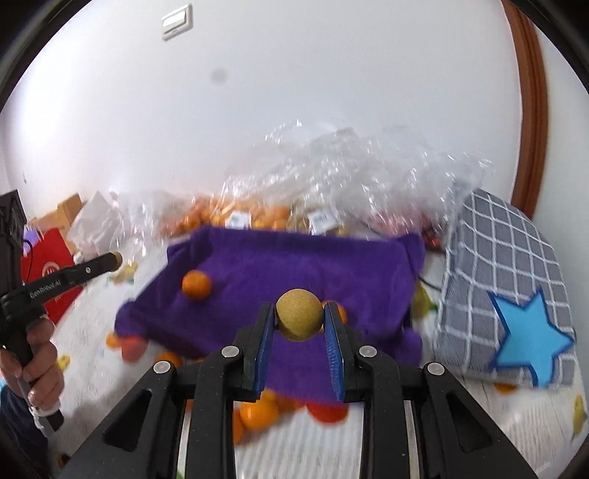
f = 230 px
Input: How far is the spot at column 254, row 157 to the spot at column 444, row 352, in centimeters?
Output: approximately 43.3 cm
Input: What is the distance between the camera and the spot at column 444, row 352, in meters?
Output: approximately 0.171 m
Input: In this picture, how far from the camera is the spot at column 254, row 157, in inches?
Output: approximately 16.2 in
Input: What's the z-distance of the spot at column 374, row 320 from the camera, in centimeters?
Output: approximately 22.9 cm
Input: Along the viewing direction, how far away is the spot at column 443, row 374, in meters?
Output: approximately 0.057 m
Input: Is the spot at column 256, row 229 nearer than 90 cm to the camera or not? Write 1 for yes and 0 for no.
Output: 1
